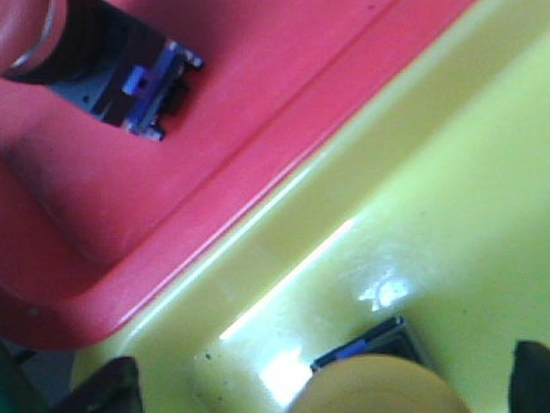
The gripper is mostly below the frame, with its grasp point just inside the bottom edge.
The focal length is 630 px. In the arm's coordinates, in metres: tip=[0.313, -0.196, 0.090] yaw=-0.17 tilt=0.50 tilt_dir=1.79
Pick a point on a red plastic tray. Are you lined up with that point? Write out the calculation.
Red plastic tray: pixel (62, 218)
Where the gripper would land: (336, 399)
Offset right in the picture: about -0.106 m
Offset up in the picture: about 0.046 m
Picture right, in the arm's axes = (cos(yaw), sin(yaw)) = (cos(-0.17), sin(-0.17)) = (0.986, -0.169)
Picture up, in the arm's axes = (-sin(yaw), cos(yaw)) = (0.169, 0.986)
Move = offset right * picture right + offset up * picture up = -0.106 * (0.986, -0.169) + 0.046 * (0.169, 0.986) = (-0.097, 0.063) m
New position = tip + move = (0.313, -0.196) + (-0.097, 0.063) = (0.216, -0.133) m
Distance to move = sqrt((-0.097)^2 + 0.063^2) = 0.116 m
Lined up (within 0.02 m)? 0.116 >= 0.02, so no
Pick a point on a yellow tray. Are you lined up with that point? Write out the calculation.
Yellow tray: pixel (533, 188)
Where the gripper would land: (336, 399)
Offset right in the picture: about 0.044 m
Offset up in the picture: about 0.048 m
Picture right, in the arm's axes = (cos(yaw), sin(yaw)) = (cos(-0.17), sin(-0.17)) = (0.986, -0.169)
Picture up, in the arm's axes = (-sin(yaw), cos(yaw)) = (0.169, 0.986)
Move = offset right * picture right + offset up * picture up = 0.044 * (0.986, -0.169) + 0.048 * (0.169, 0.986) = (0.051, 0.040) m
New position = tip + move = (0.313, -0.196) + (0.051, 0.040) = (0.364, -0.156) m
Distance to move = sqrt(0.051^2 + 0.040^2) = 0.065 m
Lined up (within 0.02 m)? 0.065 >= 0.02, so no
